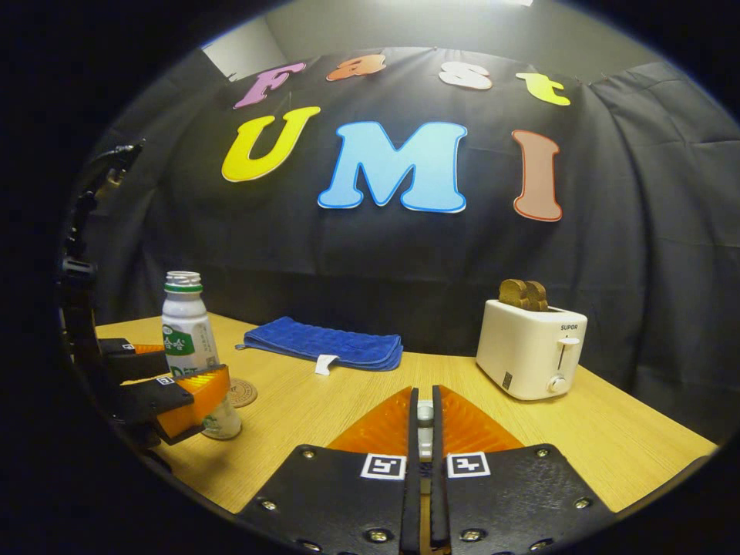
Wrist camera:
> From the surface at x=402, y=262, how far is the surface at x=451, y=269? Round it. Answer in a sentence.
The distance from the surface at x=402, y=262 to the surface at x=451, y=269 is 0.11 meters.
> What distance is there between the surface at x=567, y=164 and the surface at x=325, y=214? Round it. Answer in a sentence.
The segment joining the surface at x=567, y=164 and the surface at x=325, y=214 has a length of 0.69 meters.
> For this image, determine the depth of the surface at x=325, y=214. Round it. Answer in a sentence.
The camera is separated from the surface at x=325, y=214 by 0.58 meters.
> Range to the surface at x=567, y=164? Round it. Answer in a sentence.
The surface at x=567, y=164 has a depth from the camera of 0.46 meters.
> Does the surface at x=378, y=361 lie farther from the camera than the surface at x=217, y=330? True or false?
False.
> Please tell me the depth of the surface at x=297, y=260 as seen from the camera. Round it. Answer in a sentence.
Looking through the camera, the surface at x=297, y=260 is about 0.61 meters away.
